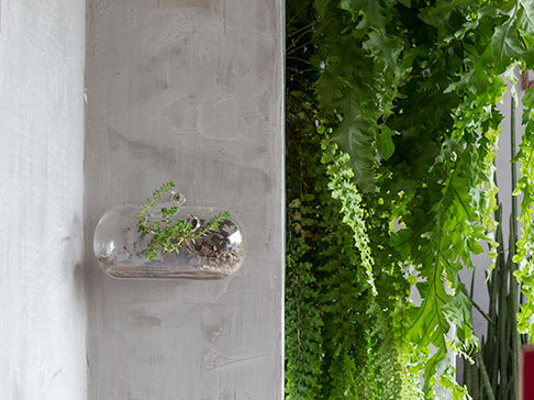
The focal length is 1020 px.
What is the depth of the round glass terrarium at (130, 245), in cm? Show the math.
Edge pixels: (93, 242), (243, 242)
True size ≈ 25.0 cm
Apparent size = 243 - 93 = 150 px
Distance from the camera = focal length × true size / apparent size = 1020 × 25.0 / 150 = 170.0 cm
